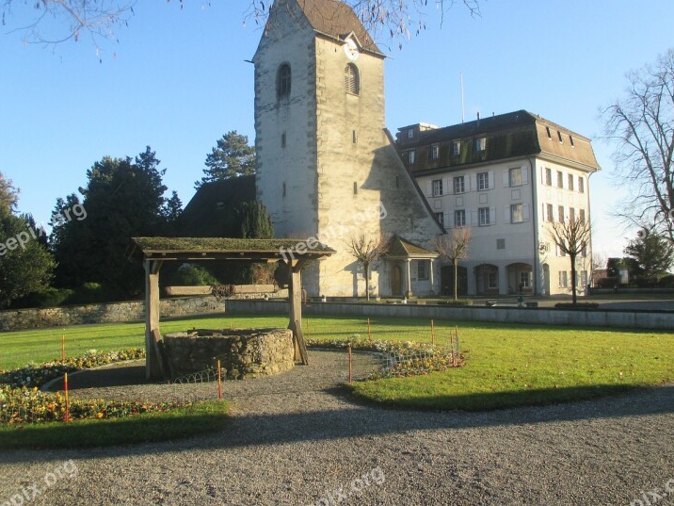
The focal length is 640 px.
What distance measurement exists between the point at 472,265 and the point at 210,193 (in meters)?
23.7

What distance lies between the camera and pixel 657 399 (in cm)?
1009

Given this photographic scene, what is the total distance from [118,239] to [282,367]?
3026cm

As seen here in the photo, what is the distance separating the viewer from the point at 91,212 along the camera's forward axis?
137 ft

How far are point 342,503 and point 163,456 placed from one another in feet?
8.98

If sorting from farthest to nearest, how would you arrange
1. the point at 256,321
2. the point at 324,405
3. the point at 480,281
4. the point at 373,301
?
the point at 480,281
the point at 373,301
the point at 256,321
the point at 324,405

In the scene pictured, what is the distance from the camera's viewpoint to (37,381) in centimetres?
1359

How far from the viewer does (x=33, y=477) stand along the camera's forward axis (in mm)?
7071

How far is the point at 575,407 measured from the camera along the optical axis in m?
9.68

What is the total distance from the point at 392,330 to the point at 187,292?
31.5 feet

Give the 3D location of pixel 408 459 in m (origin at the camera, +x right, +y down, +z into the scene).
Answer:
(0.82, 2.37, 7.26)

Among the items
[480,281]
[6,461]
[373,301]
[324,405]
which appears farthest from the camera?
[480,281]

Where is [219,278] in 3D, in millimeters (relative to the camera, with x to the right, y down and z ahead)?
(-7620, 1656, 41519)

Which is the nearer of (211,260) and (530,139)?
(211,260)

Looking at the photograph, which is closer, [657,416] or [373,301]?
[657,416]

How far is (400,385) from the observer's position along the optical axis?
1143 cm

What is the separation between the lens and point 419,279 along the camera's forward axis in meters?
48.6

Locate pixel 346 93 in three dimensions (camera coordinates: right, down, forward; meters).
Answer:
(0.71, -11.33, 45.42)

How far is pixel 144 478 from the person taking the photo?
6.94m

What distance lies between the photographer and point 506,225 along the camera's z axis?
49727 millimetres

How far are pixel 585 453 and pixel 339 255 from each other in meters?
37.0

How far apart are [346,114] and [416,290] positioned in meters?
14.0

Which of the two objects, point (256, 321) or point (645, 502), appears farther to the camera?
point (256, 321)
